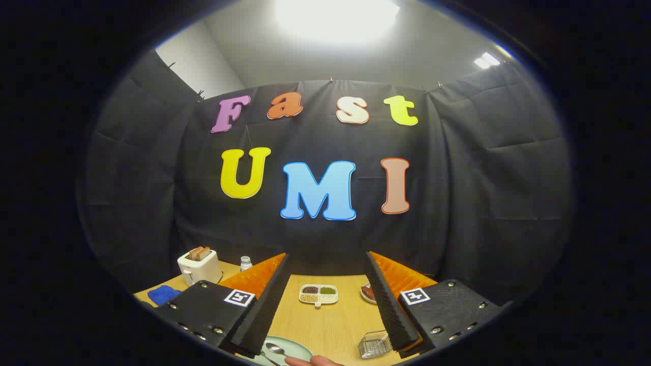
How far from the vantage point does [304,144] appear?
754 millimetres

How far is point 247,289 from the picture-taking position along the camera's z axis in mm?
74

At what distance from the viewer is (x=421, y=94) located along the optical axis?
76.1 centimetres

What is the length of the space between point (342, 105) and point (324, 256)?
86.7 centimetres

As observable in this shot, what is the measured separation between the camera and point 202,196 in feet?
2.48

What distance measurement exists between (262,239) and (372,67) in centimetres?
217.7

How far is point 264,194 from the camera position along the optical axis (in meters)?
0.75

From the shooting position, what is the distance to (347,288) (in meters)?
0.60

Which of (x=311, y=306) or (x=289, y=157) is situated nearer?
(x=311, y=306)

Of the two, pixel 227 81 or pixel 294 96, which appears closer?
pixel 294 96

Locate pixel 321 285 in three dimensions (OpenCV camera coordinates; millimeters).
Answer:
(-35, 479, 612)

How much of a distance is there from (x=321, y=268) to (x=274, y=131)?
0.81 metres

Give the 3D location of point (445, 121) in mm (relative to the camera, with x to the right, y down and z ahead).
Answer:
(651, -440, 699)

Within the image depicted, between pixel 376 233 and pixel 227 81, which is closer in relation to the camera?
pixel 376 233

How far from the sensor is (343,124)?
0.76m

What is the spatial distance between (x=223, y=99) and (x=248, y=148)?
1.774 feet

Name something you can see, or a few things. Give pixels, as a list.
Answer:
- wire cutlery holder (375, 344)
- spoon (275, 348)
- plate (300, 349)

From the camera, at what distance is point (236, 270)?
69.6 centimetres
